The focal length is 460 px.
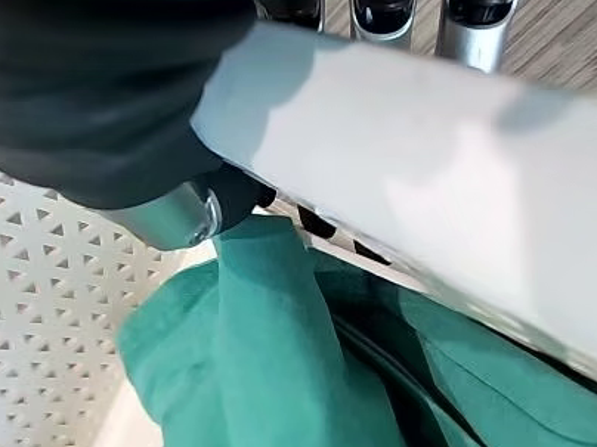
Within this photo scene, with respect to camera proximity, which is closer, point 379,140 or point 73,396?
point 379,140

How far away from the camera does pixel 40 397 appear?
226 mm

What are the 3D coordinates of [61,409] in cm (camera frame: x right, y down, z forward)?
(-11.7, 9.3, 23.7)

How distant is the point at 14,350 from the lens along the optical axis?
0.21m

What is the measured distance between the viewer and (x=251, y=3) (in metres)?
0.06

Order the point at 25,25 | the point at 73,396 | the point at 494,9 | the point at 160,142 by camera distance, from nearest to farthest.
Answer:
the point at 25,25
the point at 160,142
the point at 494,9
the point at 73,396

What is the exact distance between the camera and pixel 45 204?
193 millimetres

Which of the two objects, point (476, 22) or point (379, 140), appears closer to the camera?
point (379, 140)

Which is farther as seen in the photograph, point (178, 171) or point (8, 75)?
point (178, 171)

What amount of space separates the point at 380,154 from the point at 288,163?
0.050ft

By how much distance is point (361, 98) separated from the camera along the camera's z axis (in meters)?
0.06

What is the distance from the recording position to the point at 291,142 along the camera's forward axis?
6.8 centimetres

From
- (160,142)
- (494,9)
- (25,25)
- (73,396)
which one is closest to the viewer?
(25,25)

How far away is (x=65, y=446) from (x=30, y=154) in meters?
0.24

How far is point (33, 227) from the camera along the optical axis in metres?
0.19

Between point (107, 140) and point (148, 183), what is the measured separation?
0.050ft

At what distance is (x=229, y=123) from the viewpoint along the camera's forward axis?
74mm

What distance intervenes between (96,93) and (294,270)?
75 mm

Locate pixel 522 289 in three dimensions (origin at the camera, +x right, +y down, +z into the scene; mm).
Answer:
(27, 8, 54)

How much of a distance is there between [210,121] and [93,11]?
28 mm

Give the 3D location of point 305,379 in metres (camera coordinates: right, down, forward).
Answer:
(0.002, 0.038, 0.112)

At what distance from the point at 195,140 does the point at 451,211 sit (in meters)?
0.04

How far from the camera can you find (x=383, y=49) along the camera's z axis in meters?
0.06
